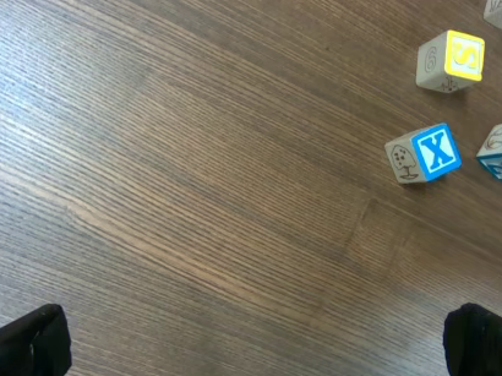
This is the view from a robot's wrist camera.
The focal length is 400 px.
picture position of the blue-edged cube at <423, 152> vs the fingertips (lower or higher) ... higher
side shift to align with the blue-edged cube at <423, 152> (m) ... right: 0.100
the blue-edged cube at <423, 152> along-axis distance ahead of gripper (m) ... 0.160
